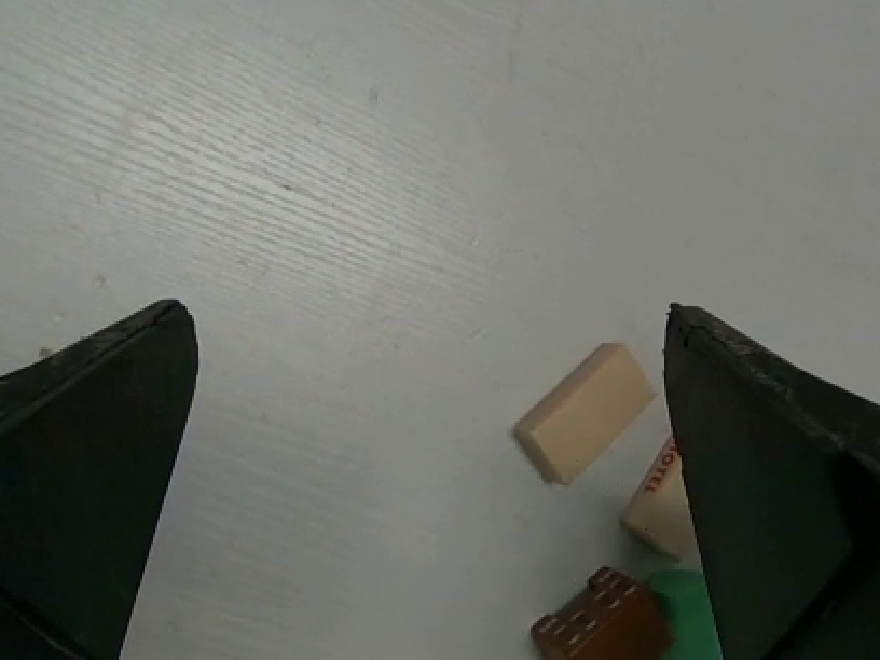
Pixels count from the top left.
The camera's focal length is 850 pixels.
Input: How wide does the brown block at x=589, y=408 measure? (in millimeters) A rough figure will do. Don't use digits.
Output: thirty-three millimetres
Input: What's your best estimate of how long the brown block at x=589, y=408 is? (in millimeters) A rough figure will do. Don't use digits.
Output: sixty-two millimetres
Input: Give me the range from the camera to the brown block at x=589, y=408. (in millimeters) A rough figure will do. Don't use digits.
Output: three hundred fifty-eight millimetres
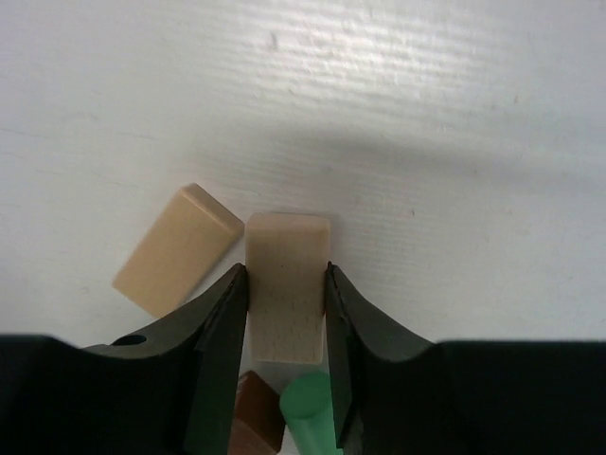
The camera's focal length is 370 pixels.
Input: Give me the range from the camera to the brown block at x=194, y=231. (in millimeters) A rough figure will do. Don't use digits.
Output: one hundred fifty-seven millimetres
